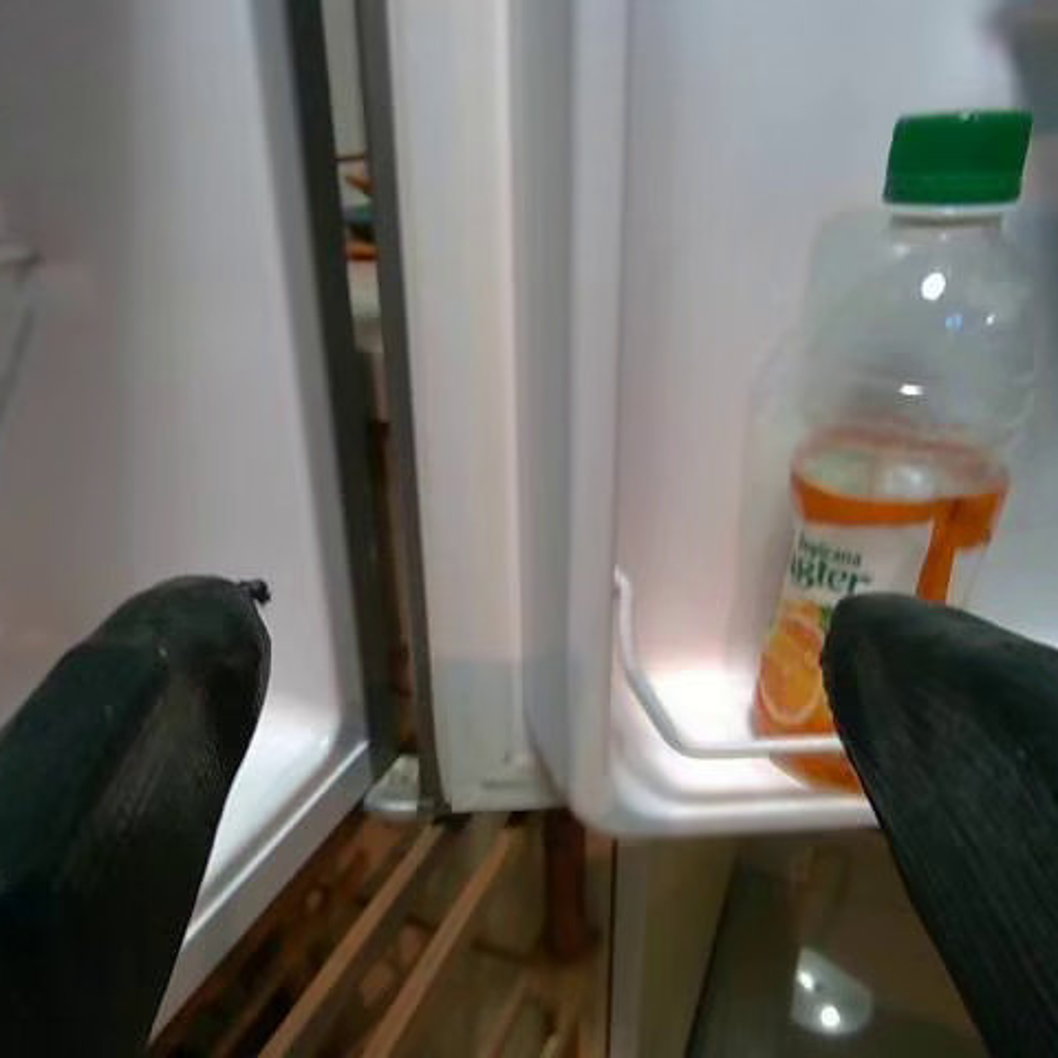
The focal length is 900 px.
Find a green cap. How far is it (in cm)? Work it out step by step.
Location: (951, 159)
Opposite edges: (957, 113), (957, 203)
Apparent span = 203 - 113 = 90 px
Real span ~ 1.9 cm
Distance from the camera = focal length * real span / apparent span = 900 * 1.9 / 90 = 19.0 cm
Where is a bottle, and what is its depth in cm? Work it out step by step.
Location: (918, 373)
Opposite edges: (794, 404), (1011, 444)
Apparent span = sqrt((1011 - 794)**2 + (444 - 404)**2) = 221 px
Real span ~ 5.4 cm
Distance from the camera = focal length * real span / apparent span = 900 * 5.4 / 221 = 22.0 cm
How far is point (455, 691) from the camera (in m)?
0.325
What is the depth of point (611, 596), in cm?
23.4
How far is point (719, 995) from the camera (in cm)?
95.3
